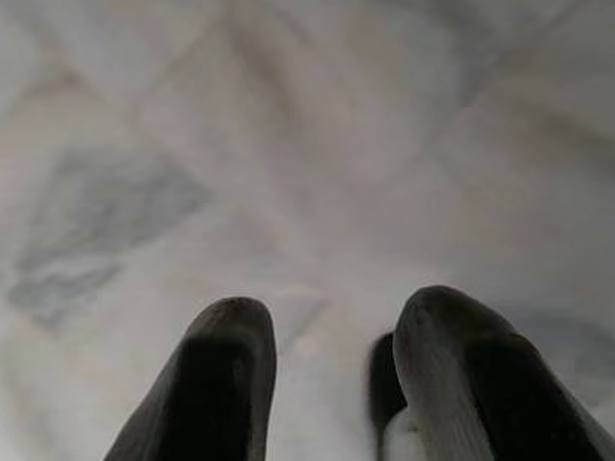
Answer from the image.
A string stretched from the spot at pixel [288, 212] to the spot at pixel [115, 176] would measure 0.21 m.
The additional distance from the camera to the spot at pixel [17, 6], beyond the spot at pixel [288, 212], is 0.13 m.
From the lens, the spot at pixel [85, 176] is about 0.73 m away.
The camera's distance to the spot at pixel [115, 176] comes out to 0.72 m.
Measured from the camera, the spot at pixel [470, 45] is 0.75 m away.
